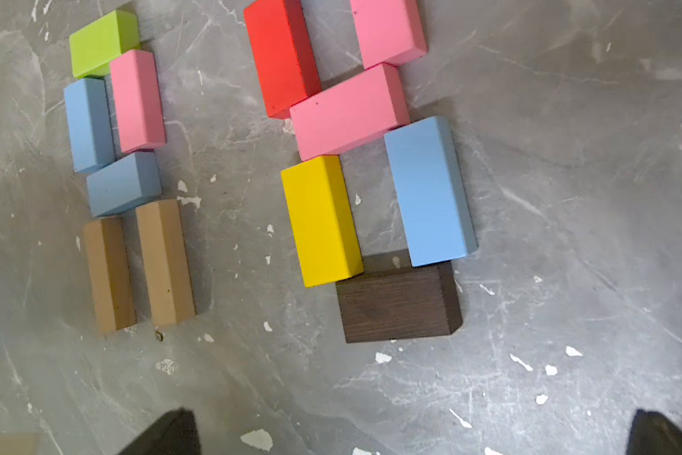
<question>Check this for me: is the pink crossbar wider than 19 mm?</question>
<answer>yes</answer>
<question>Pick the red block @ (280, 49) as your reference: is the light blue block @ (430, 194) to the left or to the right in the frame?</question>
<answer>right</answer>
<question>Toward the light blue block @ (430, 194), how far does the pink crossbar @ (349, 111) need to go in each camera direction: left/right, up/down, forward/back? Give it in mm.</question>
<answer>right: 38 mm / down: 37 mm / back: 19 mm</answer>
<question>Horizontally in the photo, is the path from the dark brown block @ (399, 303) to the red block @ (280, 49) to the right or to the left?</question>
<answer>left</answer>
